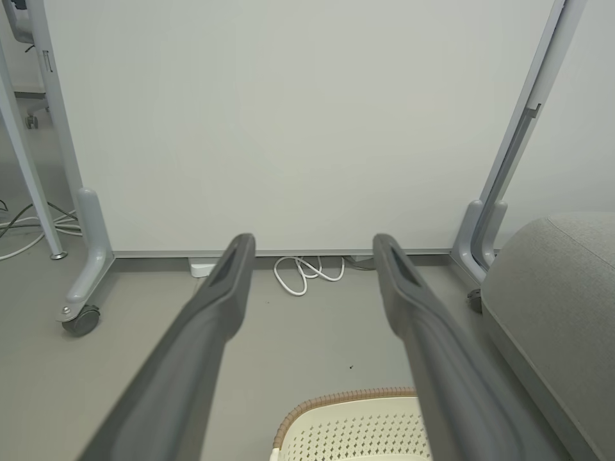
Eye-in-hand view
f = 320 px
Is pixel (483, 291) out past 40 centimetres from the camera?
Yes.
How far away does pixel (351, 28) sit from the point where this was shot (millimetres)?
About 572 millimetres from the camera.
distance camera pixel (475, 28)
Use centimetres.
About 59.2 centimetres from the camera.
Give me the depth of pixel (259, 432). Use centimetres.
Around 52.1 centimetres.
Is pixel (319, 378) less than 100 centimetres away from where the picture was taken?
Yes.
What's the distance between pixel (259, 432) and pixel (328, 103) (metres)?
The distance is about 0.622 metres.
